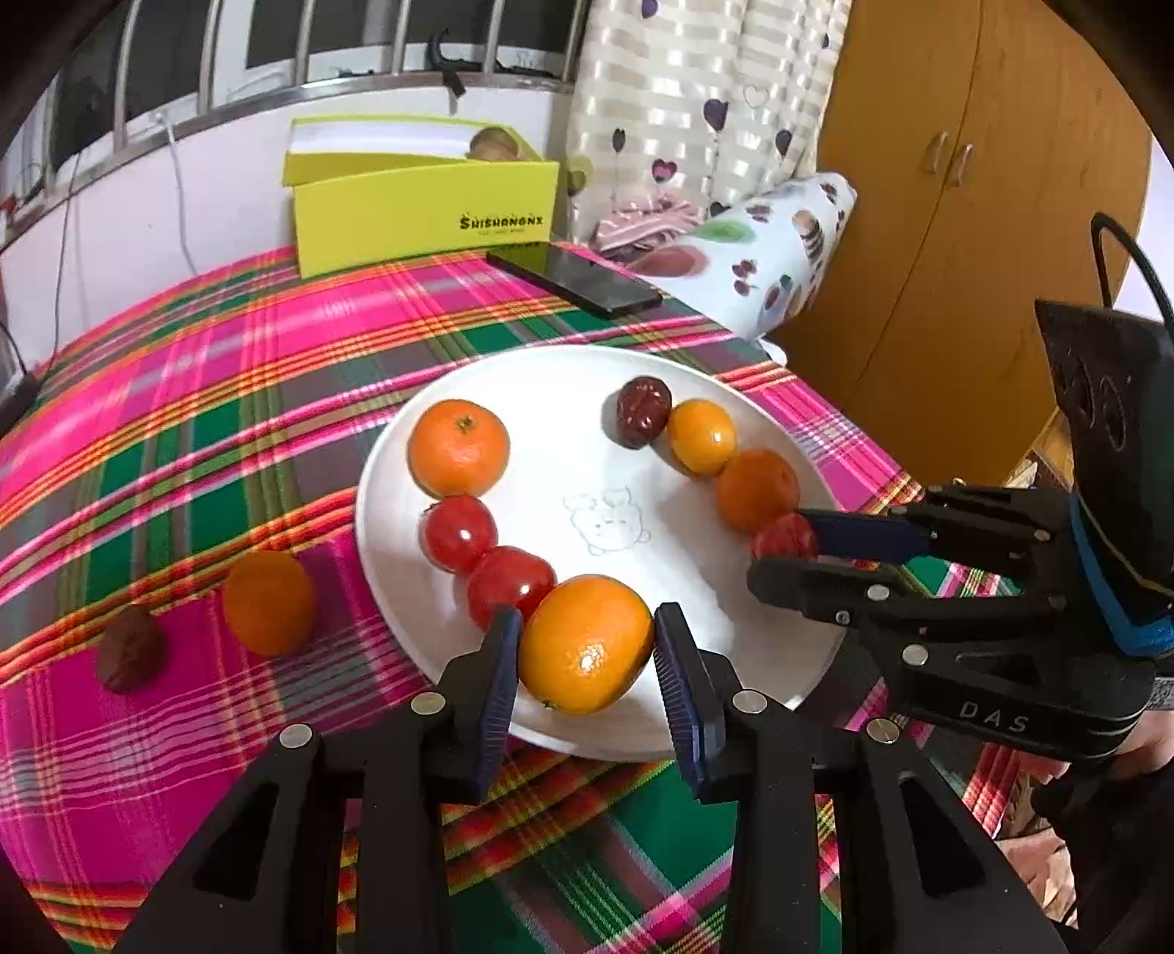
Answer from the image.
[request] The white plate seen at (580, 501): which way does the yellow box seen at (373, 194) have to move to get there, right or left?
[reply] right
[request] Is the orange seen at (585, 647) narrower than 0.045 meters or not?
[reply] yes
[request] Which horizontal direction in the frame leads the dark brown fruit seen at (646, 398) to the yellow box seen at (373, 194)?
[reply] left
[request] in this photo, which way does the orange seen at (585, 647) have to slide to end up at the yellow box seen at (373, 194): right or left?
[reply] left
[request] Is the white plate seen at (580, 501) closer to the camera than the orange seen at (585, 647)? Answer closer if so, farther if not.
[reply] farther
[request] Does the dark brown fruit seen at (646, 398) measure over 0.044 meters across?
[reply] no
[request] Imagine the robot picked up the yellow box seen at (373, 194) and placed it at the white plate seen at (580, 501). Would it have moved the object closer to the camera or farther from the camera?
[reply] closer
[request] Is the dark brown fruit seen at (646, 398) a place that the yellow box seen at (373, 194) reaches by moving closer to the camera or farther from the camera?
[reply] closer
